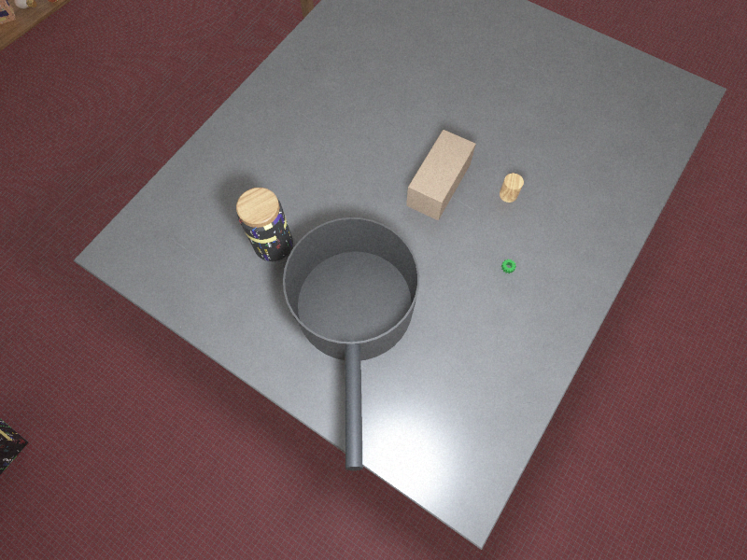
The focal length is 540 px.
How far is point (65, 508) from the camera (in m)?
1.468
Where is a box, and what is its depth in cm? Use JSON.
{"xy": [440, 175], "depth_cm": 90.8}
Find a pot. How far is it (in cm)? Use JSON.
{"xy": [352, 301], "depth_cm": 88.9}
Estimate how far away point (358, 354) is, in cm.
74.2
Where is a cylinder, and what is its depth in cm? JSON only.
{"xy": [511, 188], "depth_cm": 92.1}
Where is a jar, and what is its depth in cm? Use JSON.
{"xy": [264, 224], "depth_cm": 80.2}
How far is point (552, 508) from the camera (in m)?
1.453
